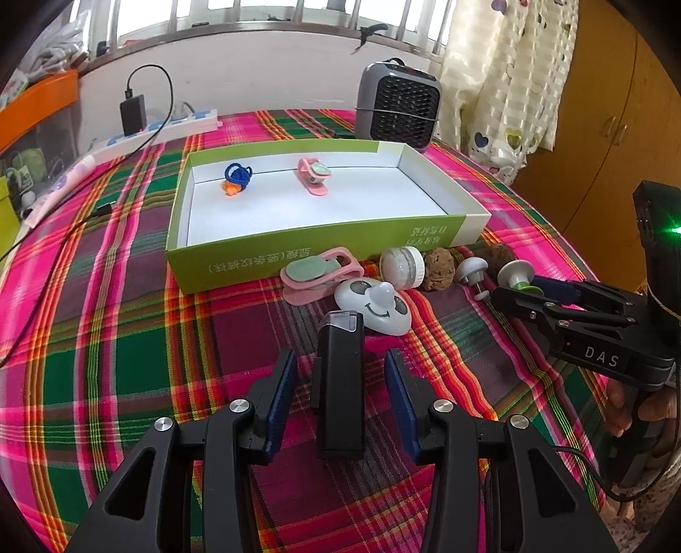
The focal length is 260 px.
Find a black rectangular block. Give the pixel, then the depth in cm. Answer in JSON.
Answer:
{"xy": [339, 383], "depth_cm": 10.1}

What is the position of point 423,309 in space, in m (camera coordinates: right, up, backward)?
(0.052, -0.013, -0.159)

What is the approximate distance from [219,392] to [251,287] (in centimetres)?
6.5

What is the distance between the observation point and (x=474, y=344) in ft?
0.485

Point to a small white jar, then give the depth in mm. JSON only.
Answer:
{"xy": [402, 266], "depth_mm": 149}

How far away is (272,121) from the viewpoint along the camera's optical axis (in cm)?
37.6

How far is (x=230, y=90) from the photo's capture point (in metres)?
0.409

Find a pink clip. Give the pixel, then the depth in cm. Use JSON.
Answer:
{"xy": [314, 177], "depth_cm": 21.2}

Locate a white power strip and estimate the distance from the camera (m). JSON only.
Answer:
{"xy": [170, 128], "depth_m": 0.288}

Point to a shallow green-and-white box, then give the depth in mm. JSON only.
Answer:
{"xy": [238, 255], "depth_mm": 132}

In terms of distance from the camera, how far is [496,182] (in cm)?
36.2

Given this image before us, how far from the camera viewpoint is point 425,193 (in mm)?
260

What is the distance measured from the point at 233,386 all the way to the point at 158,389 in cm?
4.2

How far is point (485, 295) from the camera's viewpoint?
166 millimetres

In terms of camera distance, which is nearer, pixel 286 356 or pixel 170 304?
pixel 286 356

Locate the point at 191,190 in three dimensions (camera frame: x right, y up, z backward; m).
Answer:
(-0.133, 0.088, -0.195)

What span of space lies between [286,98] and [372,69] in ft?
1.103

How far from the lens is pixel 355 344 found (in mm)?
111

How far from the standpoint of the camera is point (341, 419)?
92 millimetres

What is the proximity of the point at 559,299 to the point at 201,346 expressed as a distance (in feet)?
0.821

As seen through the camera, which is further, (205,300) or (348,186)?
(348,186)

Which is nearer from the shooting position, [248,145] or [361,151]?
[248,145]
